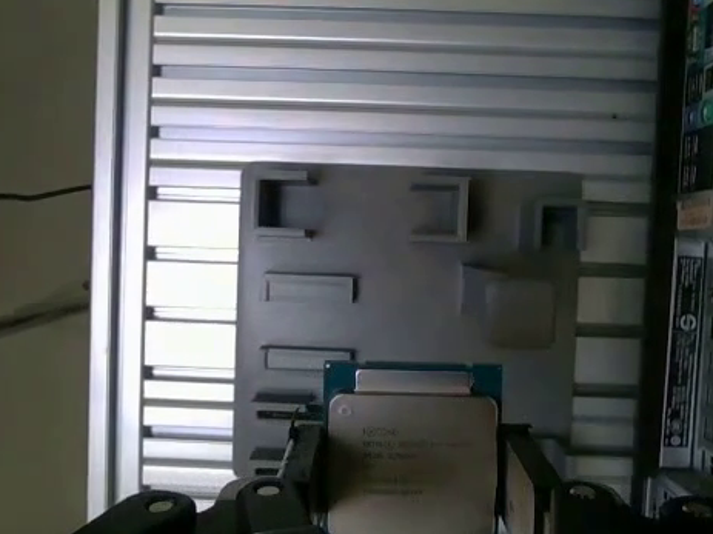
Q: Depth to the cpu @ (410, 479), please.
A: About 6.1 in.
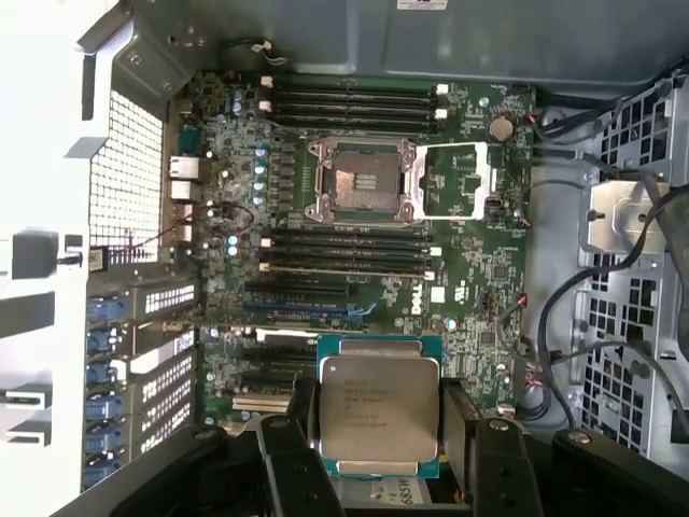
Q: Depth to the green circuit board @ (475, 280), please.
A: About 14.8 in.
